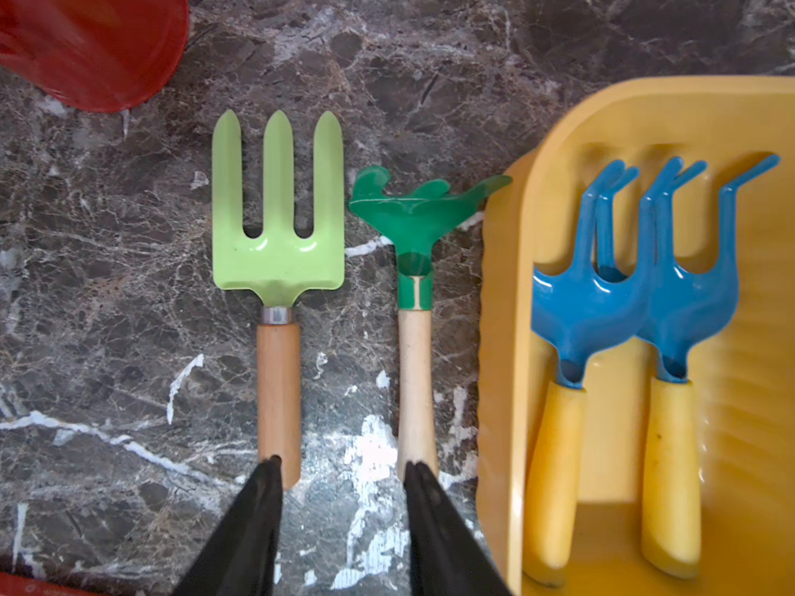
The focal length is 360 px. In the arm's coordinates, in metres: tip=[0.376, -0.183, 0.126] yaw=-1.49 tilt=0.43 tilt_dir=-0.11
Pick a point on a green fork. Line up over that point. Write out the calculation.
Green fork: at (276, 265)
Going straight down, the gripper lands at: (328, 360)
Gap right in the picture ≈ -0.028 m
Gap up in the picture ≈ 0.051 m
Picture right, in the arm's axes = (cos(yaw), sin(yaw)) = (cos(-1.49), sin(-1.49)) = (0.081, -0.997)
Picture up, in the arm's axes = (-sin(yaw), cos(yaw)) = (0.997, 0.081)
Move = gap right × picture right + gap up × picture up = -0.028 × (0.081, -0.997) + 0.051 × (0.997, 0.081) = (0.049, 0.032) m
Target = tip + move = (0.376, -0.183) + (0.049, 0.032) = (0.425, -0.151) m
Distance to move = √(0.049² + 0.032²) = 0.059 m
Lined up to begin with (within 0.02 m)? 0.059 ≥ 0.02, so no
